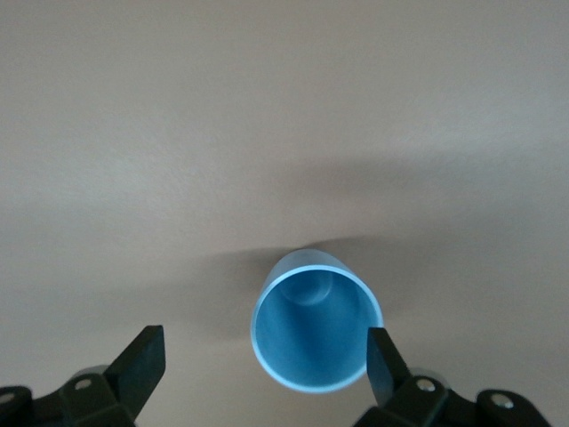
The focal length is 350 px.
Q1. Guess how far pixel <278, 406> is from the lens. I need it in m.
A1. 0.31 m.

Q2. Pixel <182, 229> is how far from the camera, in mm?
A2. 286 mm.

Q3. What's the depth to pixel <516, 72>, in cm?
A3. 28 cm.

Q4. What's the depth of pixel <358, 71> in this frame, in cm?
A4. 28 cm.

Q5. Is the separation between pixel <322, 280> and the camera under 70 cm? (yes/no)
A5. Yes.

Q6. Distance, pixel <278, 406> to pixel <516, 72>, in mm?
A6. 351 mm.

